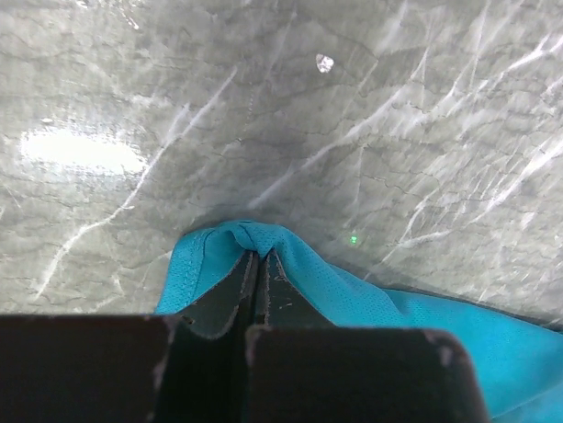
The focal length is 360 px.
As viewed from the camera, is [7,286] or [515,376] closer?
[7,286]

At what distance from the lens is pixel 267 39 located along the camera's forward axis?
0.129m

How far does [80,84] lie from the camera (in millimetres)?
122

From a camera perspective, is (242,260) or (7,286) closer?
(242,260)

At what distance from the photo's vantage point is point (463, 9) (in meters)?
0.139

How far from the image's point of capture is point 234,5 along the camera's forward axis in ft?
0.399

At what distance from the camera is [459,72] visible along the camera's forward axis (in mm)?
151

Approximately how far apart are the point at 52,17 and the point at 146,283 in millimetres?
109

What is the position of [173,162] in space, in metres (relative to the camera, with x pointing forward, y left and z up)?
(0.142, 0.043, 0.020)

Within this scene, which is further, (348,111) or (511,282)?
(511,282)

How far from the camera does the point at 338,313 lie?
0.167 m

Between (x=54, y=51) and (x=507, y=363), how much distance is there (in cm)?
29.3

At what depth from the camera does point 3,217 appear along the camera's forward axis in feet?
0.451

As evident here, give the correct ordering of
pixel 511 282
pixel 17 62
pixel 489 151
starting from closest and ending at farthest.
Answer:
pixel 17 62 → pixel 489 151 → pixel 511 282

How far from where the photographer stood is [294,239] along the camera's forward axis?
0.163 metres

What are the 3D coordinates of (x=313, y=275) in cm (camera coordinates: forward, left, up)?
(16.4, -1.5, -2.9)

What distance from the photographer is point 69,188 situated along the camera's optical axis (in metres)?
0.138

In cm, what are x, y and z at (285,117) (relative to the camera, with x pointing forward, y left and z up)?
(14.4, -0.1, 3.8)

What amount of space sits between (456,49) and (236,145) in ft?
0.319

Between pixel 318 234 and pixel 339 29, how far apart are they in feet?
0.291

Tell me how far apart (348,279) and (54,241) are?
13.5 centimetres

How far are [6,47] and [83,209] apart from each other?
60 mm

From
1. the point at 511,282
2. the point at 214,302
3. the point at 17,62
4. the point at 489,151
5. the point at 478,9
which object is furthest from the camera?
the point at 511,282
